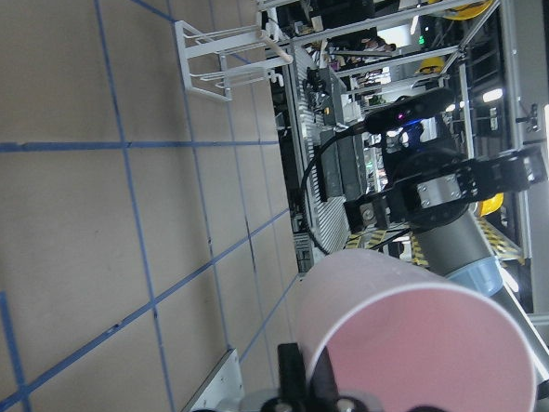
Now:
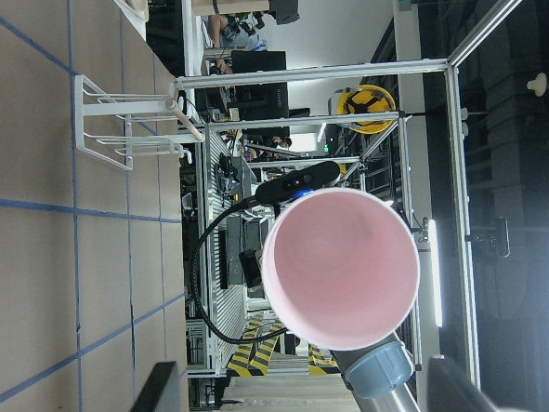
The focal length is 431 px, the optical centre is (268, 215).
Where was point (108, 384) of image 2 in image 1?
[237, 284]
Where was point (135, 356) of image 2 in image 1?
[254, 263]
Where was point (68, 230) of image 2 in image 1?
[190, 161]
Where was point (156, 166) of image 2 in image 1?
[251, 93]
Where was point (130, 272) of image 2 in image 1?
[242, 192]
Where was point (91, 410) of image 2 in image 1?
[228, 304]
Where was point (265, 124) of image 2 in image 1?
[350, 29]
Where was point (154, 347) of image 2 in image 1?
[269, 256]
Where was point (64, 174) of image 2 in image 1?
[180, 113]
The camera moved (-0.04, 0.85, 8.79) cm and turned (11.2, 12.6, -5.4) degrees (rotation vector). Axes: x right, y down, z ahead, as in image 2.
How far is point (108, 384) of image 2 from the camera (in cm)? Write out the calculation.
In image 1: (237, 284)
Lens distortion: small
With the camera's turn undone = (237, 284) rotated by (-11.2, -12.6, 5.4) degrees = (123, 371)
Parallax in x = 123 - 108 = 15 px
Pixels from centre = 123 - 268 = -145 px
Depth = (focal length × move right - pixels from centre × move ahead) / parallax = (431 × (-0.04) - (-145) × 8.79) / 15 = (-17.24 - (-1274.55)) / 15 = 1257.31 / 15 = 83.8 cm
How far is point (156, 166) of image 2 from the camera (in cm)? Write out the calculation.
In image 1: (251, 93)
Lens distortion: small
With the camera's turn undone = (251, 93) rotated by (-11.2, -12.6, 5.4) degrees = (164, 173)
Parallax in x = 164 - 156 = 8 px, too small to triangulate
Depth by eye ≈ 119.4 cm
